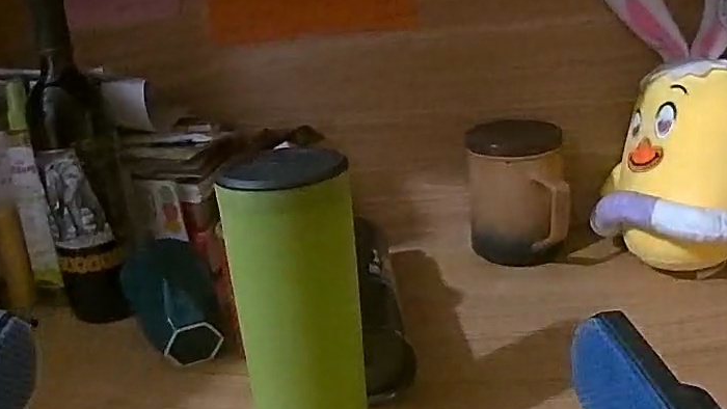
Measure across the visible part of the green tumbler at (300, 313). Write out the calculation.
Physical size ≈ 6.1 cm
Edge pixels: (239, 320), (360, 307)
Size in the image = √((360 − 239)² + (320 − 307)²) = 122 px
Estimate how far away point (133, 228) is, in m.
0.564
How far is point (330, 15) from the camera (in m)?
0.621
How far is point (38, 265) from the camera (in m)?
0.570
